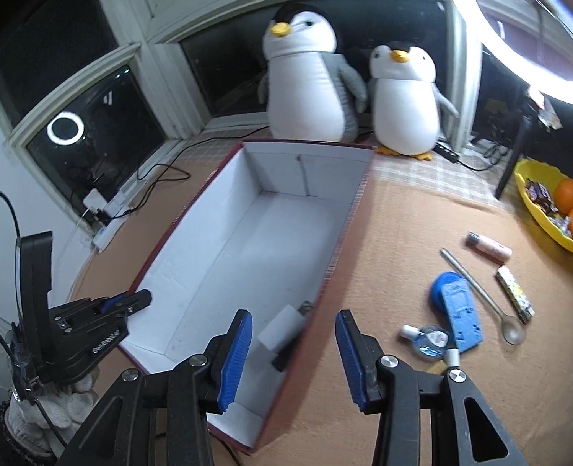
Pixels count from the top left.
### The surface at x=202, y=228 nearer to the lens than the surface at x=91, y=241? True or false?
True

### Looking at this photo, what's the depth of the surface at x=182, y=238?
Approximately 0.260 metres

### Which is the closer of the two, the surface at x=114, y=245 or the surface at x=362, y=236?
The surface at x=362, y=236

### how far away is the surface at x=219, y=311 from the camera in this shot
Approximately 0.275 metres

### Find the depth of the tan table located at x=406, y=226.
Approximately 0.290 metres

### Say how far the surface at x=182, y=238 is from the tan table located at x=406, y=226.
Approximately 0.286 metres

